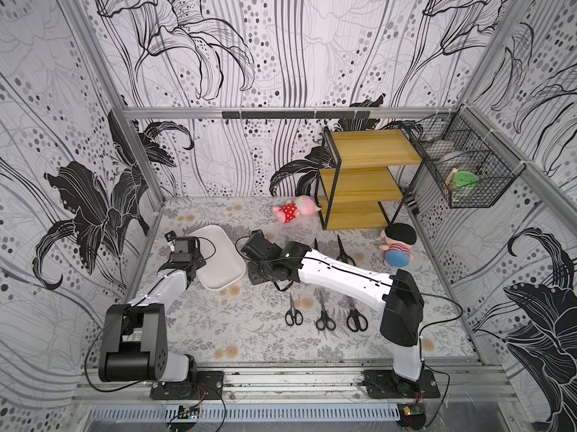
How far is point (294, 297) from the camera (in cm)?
92.9
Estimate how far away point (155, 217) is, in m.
1.232
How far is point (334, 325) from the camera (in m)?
0.862
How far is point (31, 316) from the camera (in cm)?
61.9
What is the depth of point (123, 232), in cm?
98.6
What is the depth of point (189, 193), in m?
1.256
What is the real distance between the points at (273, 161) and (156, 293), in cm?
77.0
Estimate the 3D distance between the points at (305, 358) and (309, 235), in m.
0.473
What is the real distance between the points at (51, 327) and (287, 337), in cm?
64.5
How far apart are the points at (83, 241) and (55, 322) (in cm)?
22.6
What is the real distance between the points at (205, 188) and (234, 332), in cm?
66.8
